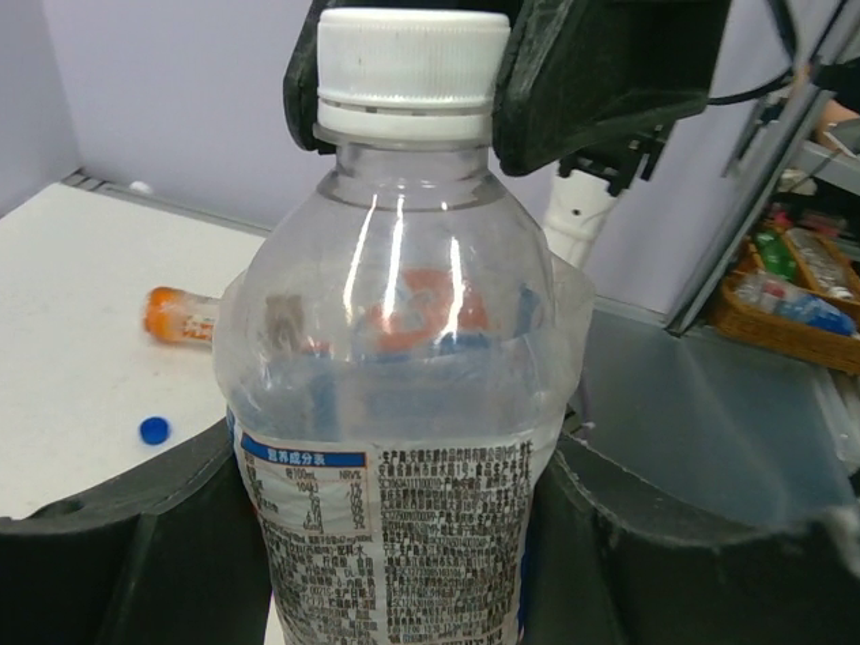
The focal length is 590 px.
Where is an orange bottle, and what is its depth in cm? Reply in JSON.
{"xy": [181, 313], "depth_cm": 71.1}
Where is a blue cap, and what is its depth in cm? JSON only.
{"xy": [155, 430], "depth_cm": 64.3}
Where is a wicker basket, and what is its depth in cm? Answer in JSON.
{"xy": [813, 335], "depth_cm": 88.2}
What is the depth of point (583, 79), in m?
0.095
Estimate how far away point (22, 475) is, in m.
0.588
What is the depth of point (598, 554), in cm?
7.0
